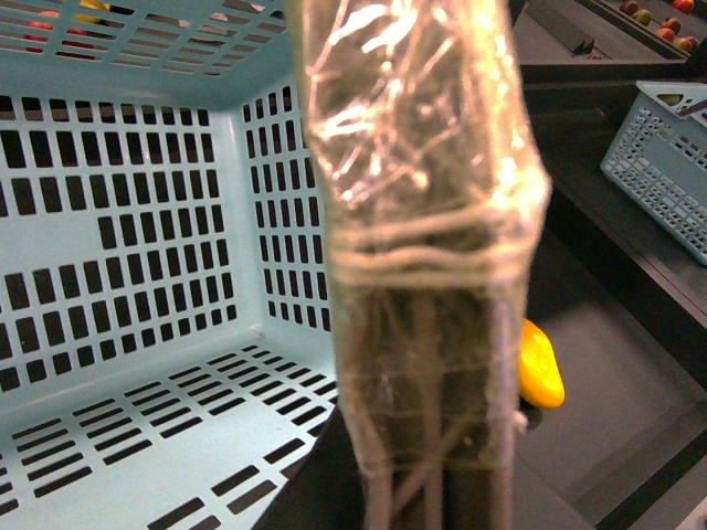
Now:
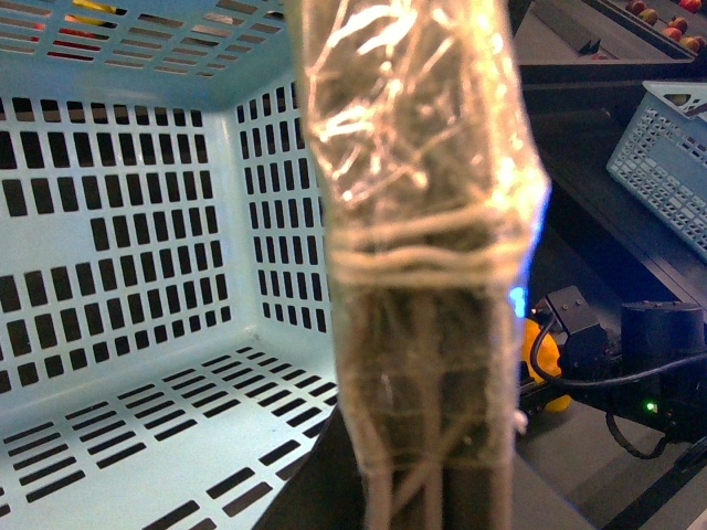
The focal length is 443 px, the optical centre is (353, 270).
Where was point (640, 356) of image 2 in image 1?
moved
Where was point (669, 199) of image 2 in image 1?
[663, 198]
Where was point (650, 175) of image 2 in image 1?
[643, 174]
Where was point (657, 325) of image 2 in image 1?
moved
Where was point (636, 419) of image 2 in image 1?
moved
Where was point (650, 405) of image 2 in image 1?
moved
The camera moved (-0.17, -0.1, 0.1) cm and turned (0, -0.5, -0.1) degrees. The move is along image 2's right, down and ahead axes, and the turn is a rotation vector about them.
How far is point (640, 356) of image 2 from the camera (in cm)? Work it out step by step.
Match in image 1: it moved, so can't triangulate
Estimated depth: about 34.9 cm
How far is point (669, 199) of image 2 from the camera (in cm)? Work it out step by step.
Match in image 1: (663, 198)
Lens distortion: small
Without the rotation = (663, 198) rotated by (0, 0.5, 0.1) degrees = (669, 198)
Disparity in y = 198 - 199 = -1 px, too small to triangulate
Estimated depth: about 89.2 cm
